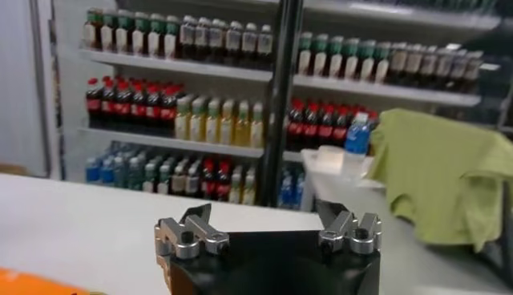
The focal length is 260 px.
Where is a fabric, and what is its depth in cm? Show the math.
Pixel: (442, 166)
Endpoints: (422, 241), (452, 120)
Apparent span = √((452 - 422)² + (241 - 120)²) = 125 px
True span ≈ 21.4 cm
Depth = focal length · true span / apparent span = 260 · 21.4 / 125 = 44.5 cm
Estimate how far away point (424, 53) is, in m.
1.19
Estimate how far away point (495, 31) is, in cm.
116.2
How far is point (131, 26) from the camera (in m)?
1.18
